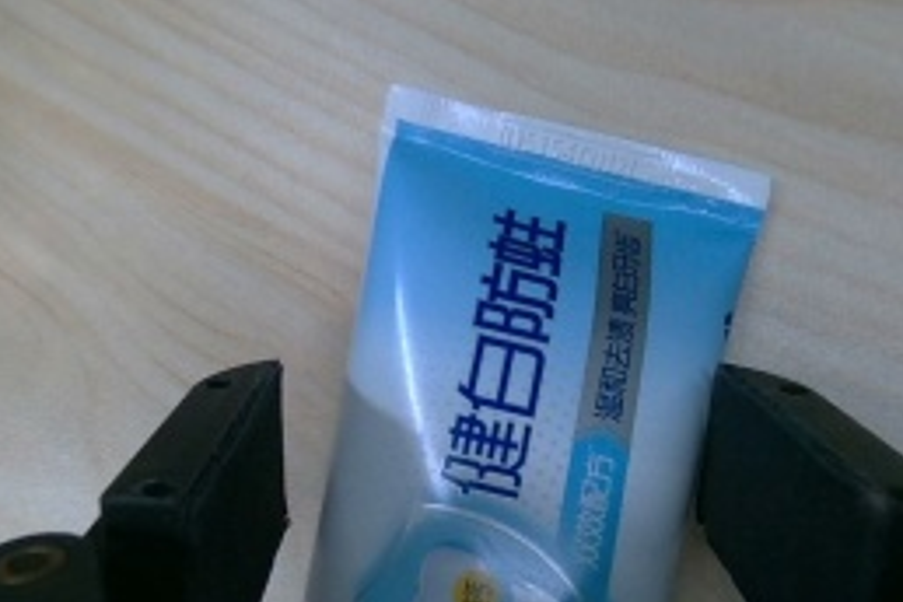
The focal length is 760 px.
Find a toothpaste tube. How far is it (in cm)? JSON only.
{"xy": [561, 246], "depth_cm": 10.7}
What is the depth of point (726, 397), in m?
0.100
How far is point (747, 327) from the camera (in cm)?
11.5
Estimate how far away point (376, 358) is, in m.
0.102
